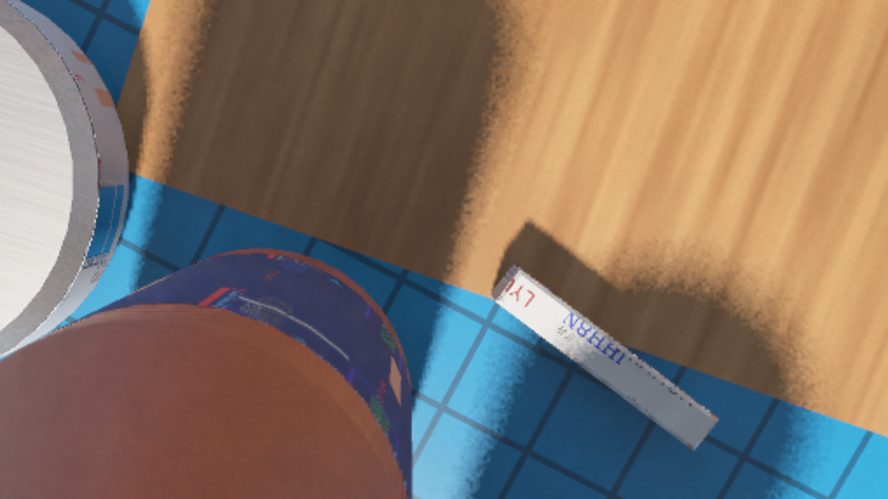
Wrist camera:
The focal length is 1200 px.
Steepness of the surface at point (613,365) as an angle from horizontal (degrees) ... 0
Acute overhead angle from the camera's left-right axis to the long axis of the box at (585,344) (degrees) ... 37
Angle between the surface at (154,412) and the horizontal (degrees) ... 59
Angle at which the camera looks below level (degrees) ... 85
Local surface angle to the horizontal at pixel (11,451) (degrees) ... 59
